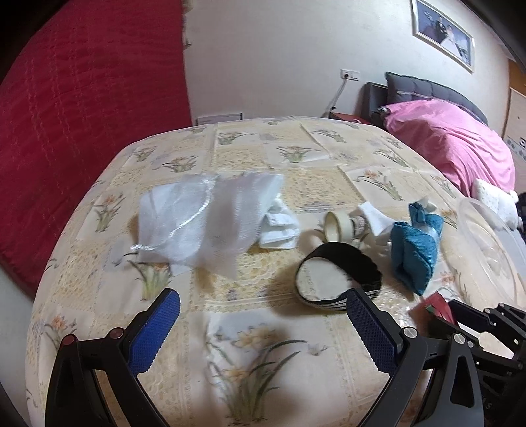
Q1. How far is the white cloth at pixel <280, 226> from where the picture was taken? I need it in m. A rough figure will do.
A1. Around 0.18 metres.

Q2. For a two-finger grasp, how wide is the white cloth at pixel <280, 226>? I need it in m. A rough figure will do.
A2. Around 0.03 metres.

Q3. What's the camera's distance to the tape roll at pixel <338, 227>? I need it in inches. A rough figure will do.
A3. Around 7 inches.

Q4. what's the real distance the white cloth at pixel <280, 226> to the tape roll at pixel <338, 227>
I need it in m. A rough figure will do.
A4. Around 0.05 metres.

